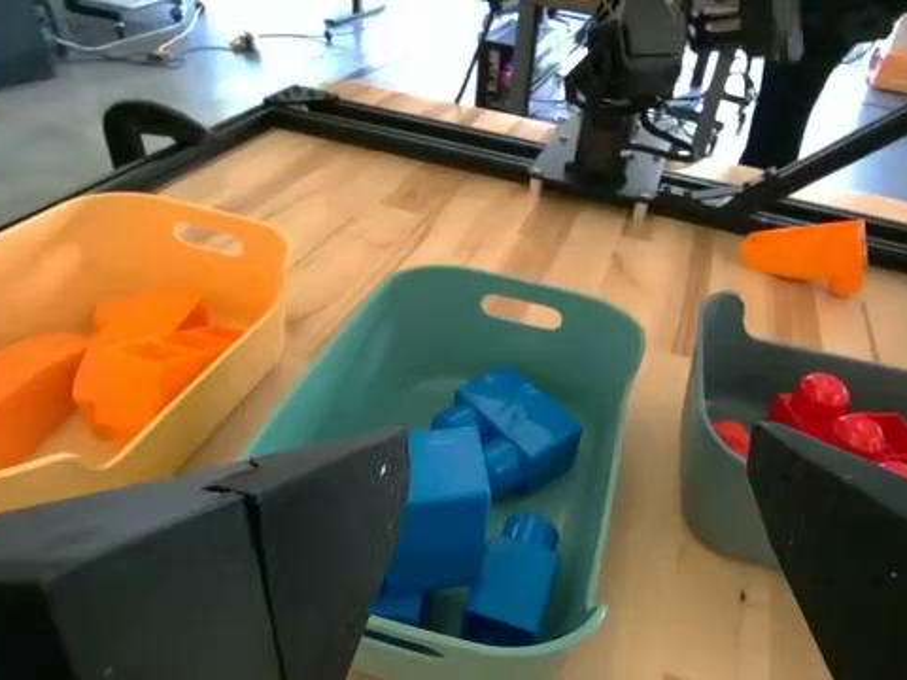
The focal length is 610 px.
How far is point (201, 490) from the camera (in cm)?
6.1
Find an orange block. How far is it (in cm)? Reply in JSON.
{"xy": [819, 252], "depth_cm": 52.5}
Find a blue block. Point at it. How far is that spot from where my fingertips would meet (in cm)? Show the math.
Where the fingertips would meet: pixel (582, 452), depth: about 11.0 cm
Blue block: pixel (446, 516), depth: about 21.6 cm
Forward = object depth - fingertip depth = 21.6 - 11.0 = 10.6 cm
Right of the fingertips: about -3.8 cm
Down from the fingertips: about 4.2 cm
Distance = sqrt(forward^2 + right^2 + down^2) = sqrt(10.6^2 + (-3.8)^2 + 4.2^2) = 12.0 cm
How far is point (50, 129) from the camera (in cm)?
246.0
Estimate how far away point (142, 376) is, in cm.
30.4
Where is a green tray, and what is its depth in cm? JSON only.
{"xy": [420, 340], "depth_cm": 35.7}
